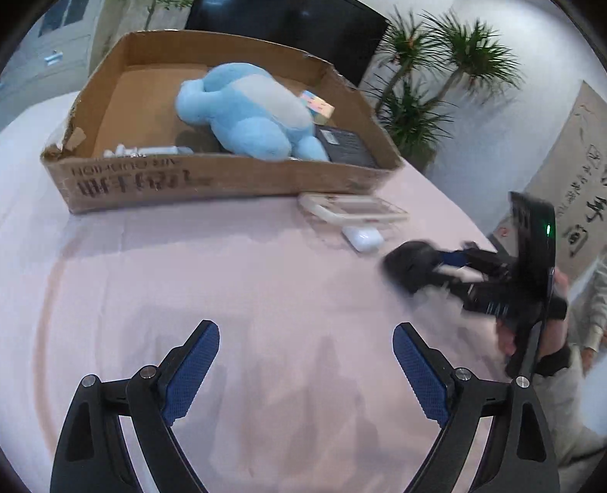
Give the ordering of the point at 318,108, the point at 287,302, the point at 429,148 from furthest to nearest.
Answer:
the point at 429,148 > the point at 318,108 > the point at 287,302

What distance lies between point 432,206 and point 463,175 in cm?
142.2

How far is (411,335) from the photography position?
90 mm

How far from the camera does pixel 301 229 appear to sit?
250 mm

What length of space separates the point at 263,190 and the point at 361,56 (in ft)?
4.786

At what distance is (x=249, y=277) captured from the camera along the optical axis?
0.188 meters

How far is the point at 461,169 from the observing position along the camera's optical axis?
145.4 centimetres

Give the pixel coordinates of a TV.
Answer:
[286,21]

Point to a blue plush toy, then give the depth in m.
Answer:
(245,113), 0.194 m

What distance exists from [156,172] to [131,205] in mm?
55

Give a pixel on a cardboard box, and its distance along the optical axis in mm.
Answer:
(210, 182), 200 mm

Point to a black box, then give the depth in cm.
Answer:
(345, 146), 32.3 cm

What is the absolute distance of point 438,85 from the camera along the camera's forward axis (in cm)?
122.2

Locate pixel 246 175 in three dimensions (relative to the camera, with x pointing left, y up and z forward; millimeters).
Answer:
(52, 67, 210)

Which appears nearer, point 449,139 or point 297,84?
point 297,84

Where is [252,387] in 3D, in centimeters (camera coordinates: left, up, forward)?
(3.3, -9.0, 13.1)

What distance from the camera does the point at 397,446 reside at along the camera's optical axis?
0.123 metres

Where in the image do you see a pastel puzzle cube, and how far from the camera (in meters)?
[318, 107], 0.320 meters

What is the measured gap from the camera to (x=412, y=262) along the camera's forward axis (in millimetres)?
205

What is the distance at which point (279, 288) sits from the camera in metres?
0.191

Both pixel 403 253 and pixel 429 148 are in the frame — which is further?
pixel 429 148

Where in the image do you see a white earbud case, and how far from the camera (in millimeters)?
[361,238], 249 millimeters

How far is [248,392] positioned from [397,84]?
5.873 ft
